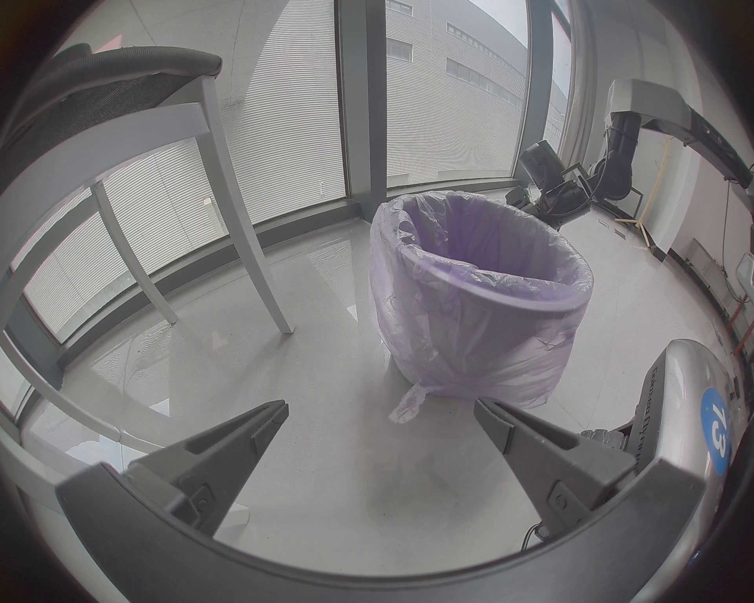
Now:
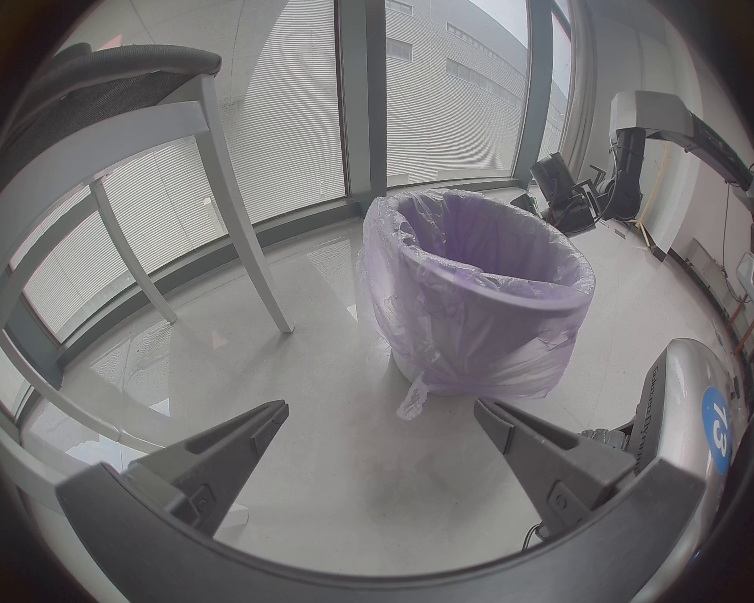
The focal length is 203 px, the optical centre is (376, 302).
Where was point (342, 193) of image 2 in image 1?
[342, 194]
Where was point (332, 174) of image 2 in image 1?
[333, 174]
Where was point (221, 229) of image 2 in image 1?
[221, 229]
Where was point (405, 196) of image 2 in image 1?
[409, 196]
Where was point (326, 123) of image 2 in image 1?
[327, 123]
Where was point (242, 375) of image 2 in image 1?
[242, 375]
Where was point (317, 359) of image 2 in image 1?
[318, 360]
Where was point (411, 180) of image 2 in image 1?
[412, 180]
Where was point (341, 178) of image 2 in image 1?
[341, 179]
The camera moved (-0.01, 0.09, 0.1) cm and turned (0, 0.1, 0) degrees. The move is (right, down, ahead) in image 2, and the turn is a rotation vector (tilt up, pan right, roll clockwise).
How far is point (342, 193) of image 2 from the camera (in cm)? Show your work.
In image 1: (342, 194)
Lens distortion: too large to triangulate
Estimated depth ≈ 71.0 cm
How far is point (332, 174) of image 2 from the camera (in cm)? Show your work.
In image 1: (333, 174)
Lens distortion: too large to triangulate
Estimated depth ≈ 64.4 cm
